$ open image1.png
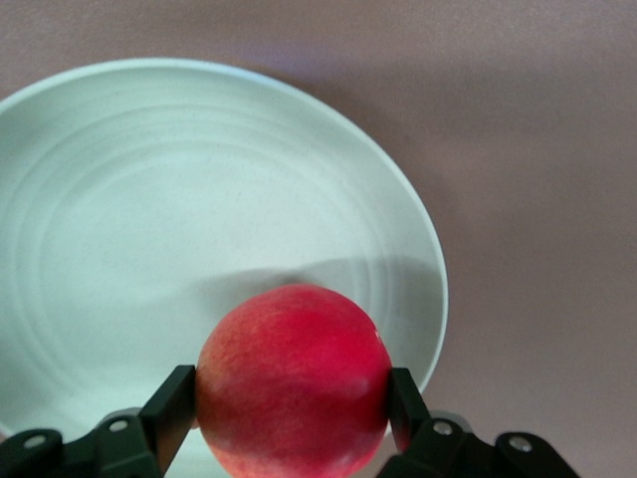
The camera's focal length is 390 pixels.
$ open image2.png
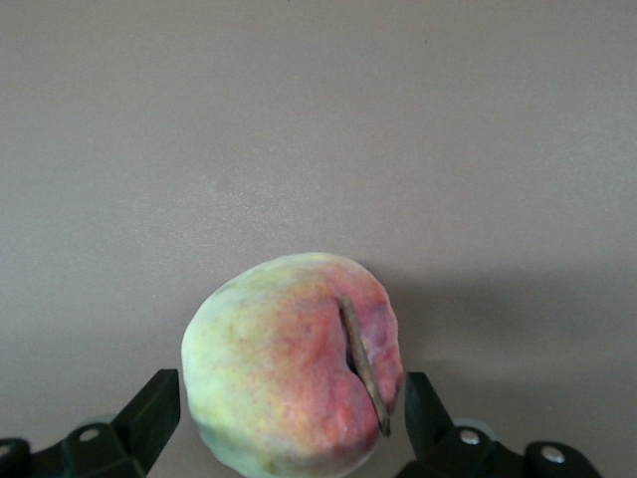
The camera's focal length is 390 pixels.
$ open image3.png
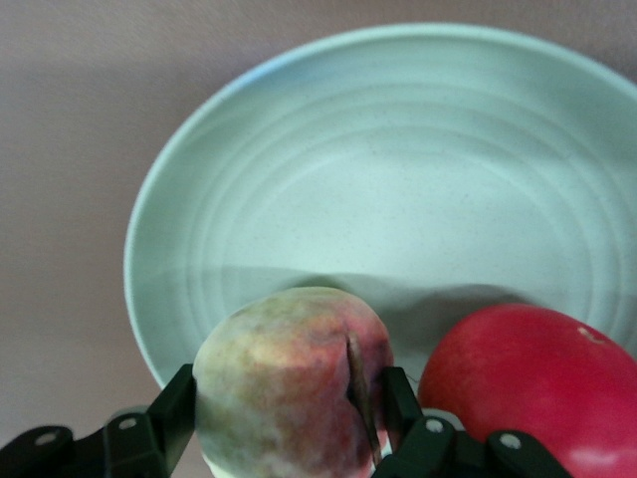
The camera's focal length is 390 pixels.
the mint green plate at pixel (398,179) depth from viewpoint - 149 millimetres
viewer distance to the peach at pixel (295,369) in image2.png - 106 millimetres
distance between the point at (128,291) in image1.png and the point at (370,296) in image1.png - 120 millimetres
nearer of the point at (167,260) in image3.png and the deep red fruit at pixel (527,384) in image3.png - The deep red fruit at pixel (527,384) in image3.png
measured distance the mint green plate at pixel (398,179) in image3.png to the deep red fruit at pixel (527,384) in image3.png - 83 millimetres
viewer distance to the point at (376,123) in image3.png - 141 millimetres
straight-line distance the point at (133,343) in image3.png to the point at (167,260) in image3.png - 78 millimetres
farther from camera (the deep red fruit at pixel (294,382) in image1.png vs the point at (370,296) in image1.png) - The point at (370,296) in image1.png
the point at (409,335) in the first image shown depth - 195 millimetres
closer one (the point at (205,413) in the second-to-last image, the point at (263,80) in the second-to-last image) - The point at (205,413) in the second-to-last image
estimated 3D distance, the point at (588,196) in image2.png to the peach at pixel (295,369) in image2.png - 152 millimetres
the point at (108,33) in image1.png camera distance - 146 millimetres
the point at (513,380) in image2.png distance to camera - 171 millimetres
